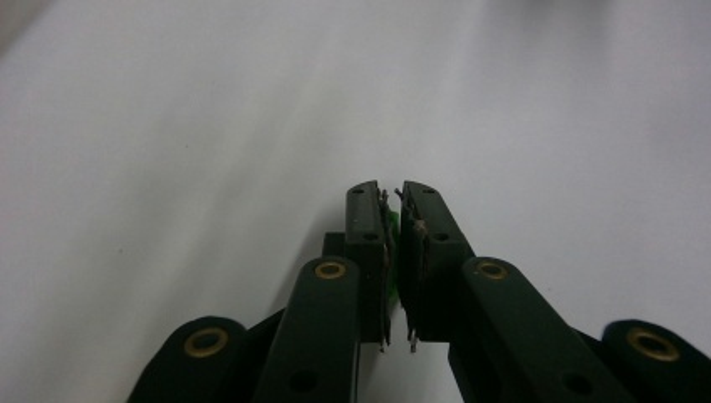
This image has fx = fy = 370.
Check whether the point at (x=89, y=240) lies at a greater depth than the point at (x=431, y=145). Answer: No.
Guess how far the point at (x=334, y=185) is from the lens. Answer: 12.1 cm.
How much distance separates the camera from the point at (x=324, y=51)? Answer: 14.1 cm.
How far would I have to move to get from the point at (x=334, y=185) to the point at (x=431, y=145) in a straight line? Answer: 3.8 cm.
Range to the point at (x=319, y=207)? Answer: 11.7 cm.
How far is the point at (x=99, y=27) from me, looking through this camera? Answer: 13.5 cm.
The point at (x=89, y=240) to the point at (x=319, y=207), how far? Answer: 6.9 cm.
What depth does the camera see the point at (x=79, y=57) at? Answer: 12.9 cm.
